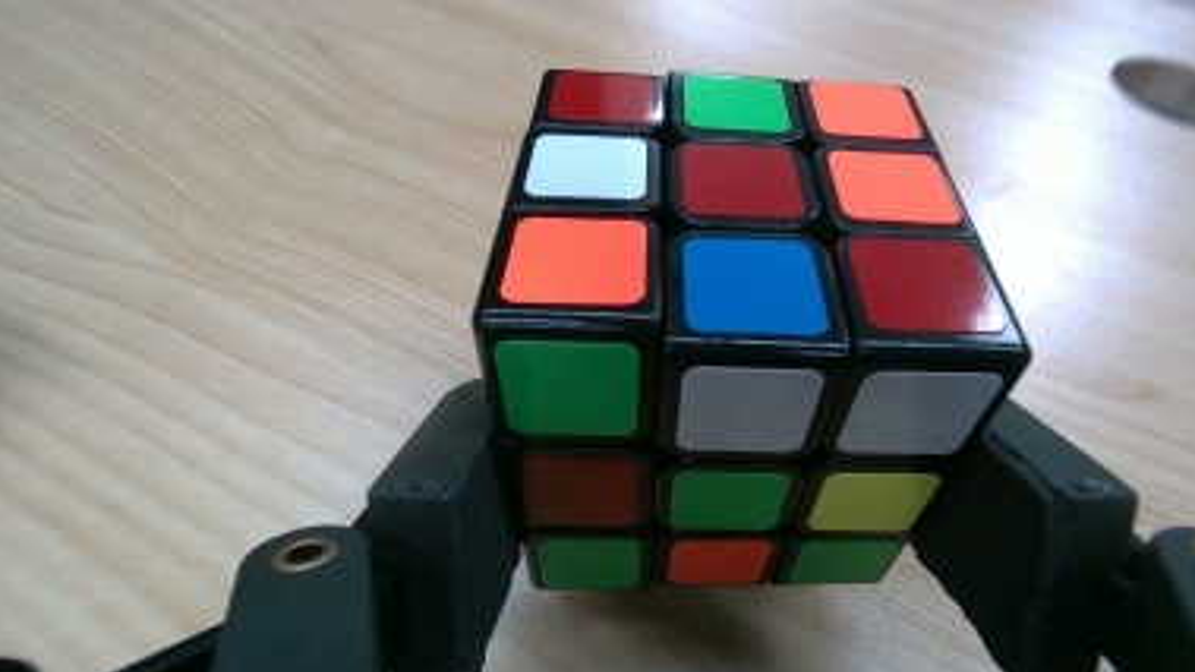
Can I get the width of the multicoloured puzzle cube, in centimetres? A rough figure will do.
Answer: 5 centimeters, roughly.
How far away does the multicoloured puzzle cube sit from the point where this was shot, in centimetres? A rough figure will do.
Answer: Its depth is about 7 centimeters.
